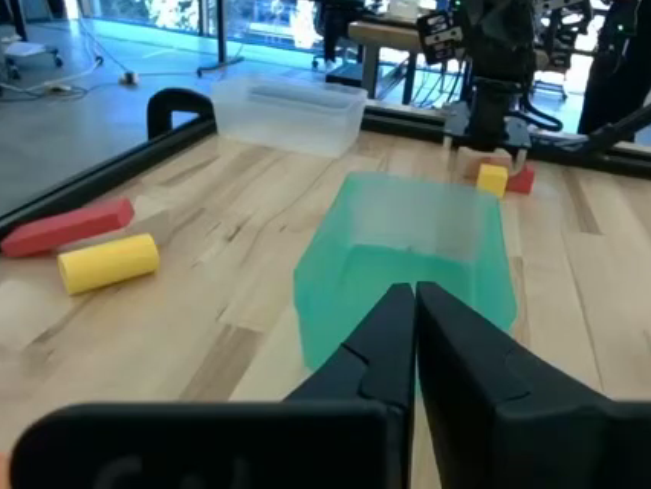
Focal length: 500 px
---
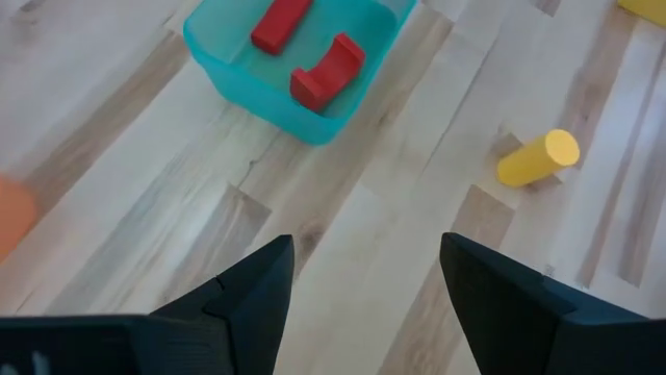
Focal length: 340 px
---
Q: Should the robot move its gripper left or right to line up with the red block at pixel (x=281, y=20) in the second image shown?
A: Left.
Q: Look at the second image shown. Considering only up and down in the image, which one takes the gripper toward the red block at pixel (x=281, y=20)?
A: Up.
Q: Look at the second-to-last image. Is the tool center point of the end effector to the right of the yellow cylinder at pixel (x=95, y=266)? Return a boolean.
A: True
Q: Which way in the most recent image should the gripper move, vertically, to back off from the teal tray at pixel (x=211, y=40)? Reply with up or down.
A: Down.
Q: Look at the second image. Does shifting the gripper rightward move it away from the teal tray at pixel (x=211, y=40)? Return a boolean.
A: True
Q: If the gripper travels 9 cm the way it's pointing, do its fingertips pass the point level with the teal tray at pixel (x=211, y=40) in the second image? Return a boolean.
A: False
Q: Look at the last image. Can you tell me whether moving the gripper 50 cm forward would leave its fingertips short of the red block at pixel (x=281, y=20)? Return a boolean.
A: False
